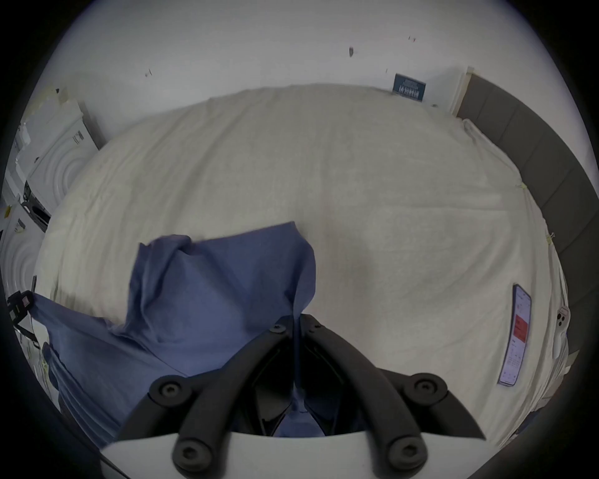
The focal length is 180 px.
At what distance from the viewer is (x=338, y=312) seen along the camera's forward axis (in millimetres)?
142

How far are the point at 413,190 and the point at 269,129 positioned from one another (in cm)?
27.1

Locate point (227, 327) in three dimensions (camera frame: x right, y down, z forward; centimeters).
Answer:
(-6.3, 7.7, 13.7)

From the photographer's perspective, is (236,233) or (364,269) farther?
(236,233)

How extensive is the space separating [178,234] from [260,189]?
0.12 meters

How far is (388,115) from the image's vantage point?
13.73 inches

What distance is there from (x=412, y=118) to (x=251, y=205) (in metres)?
0.52

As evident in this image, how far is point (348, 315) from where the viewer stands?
141mm

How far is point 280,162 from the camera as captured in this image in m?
0.24

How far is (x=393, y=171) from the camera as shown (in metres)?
0.23

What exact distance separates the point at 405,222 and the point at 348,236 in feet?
0.25

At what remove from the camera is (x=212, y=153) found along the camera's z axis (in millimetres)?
260

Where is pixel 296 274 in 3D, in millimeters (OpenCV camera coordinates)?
(-3, 30, 153)

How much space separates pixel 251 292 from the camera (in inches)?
5.90

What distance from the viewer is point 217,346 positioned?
132 millimetres

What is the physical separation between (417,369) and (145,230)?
357 mm

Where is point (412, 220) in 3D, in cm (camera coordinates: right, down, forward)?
(13.6, -2.4, 18.6)

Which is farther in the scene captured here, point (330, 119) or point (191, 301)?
point (330, 119)

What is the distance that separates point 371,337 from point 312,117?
39.7 cm

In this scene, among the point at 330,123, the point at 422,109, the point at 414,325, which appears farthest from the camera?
the point at 422,109

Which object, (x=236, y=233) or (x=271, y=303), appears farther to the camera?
(x=236, y=233)

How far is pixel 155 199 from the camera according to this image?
0.21 meters

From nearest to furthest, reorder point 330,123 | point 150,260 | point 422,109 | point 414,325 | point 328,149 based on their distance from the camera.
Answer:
point 414,325
point 150,260
point 328,149
point 330,123
point 422,109
